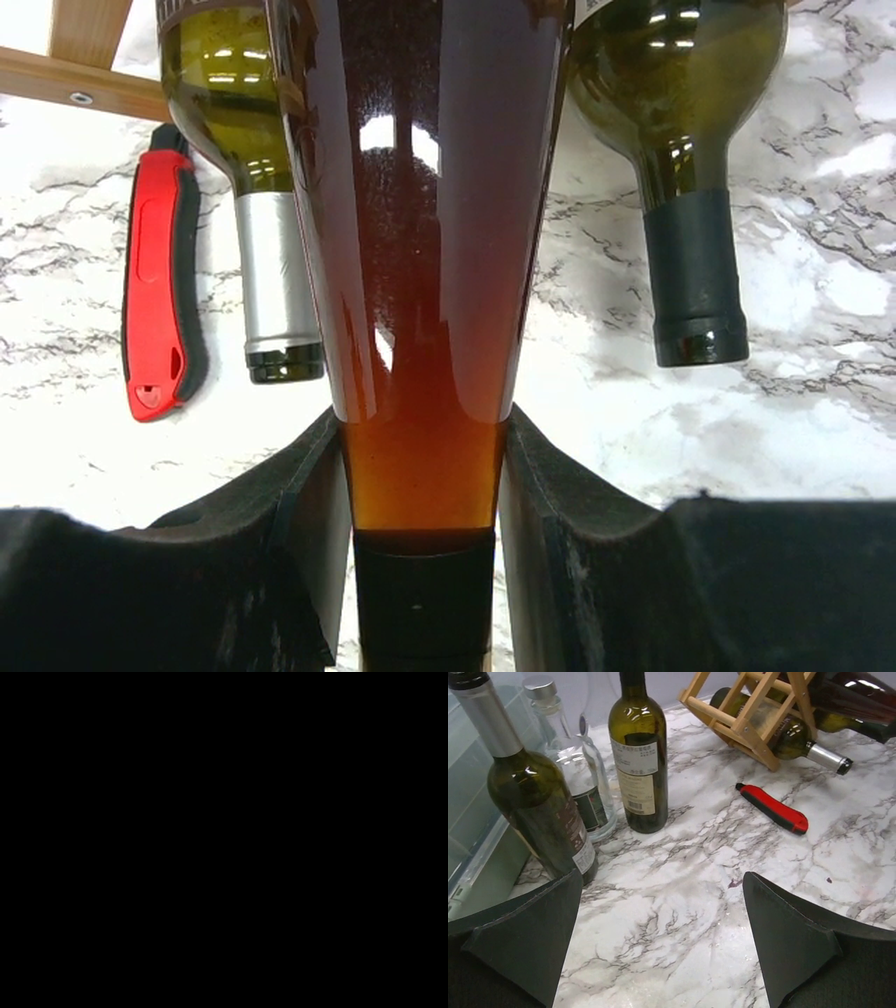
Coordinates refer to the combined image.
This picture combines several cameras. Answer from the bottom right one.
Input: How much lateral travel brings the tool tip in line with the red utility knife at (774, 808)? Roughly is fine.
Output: Right: 18 centimetres.
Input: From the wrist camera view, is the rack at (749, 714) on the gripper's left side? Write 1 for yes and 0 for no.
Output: 0
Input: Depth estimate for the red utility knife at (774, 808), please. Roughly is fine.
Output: Approx. 48 centimetres.
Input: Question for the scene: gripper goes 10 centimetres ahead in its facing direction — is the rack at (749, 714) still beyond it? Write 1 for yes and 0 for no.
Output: 1
